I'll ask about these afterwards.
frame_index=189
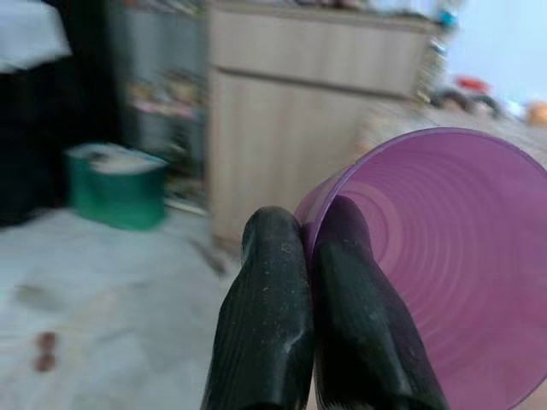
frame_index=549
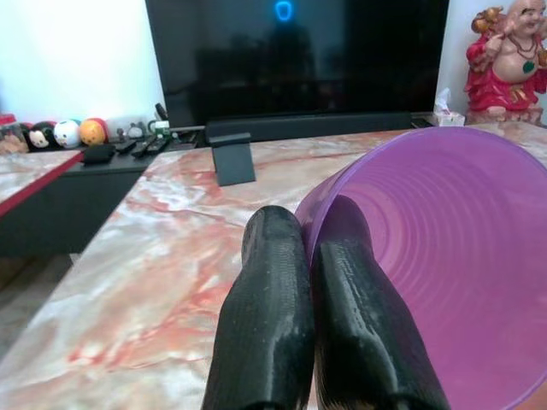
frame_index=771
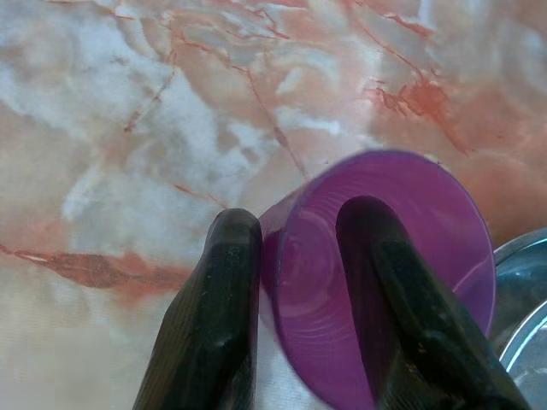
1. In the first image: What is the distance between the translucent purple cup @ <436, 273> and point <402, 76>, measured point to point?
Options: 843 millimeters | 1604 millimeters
843 millimeters
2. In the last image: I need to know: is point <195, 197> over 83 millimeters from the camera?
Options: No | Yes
Yes
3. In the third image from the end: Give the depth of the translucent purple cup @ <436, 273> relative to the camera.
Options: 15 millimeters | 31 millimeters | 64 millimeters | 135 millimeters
135 millimeters
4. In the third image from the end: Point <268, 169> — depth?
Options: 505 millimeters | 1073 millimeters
1073 millimeters
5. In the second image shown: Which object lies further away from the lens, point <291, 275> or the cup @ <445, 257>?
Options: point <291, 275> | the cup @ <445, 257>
the cup @ <445, 257>
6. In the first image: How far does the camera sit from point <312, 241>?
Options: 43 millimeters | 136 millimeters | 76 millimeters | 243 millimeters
76 millimeters
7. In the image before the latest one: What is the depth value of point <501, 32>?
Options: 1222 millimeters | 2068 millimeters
1222 millimeters
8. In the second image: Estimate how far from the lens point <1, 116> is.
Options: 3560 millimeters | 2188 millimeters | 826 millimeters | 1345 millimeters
1345 millimeters
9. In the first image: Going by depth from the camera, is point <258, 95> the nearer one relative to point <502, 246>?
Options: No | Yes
No
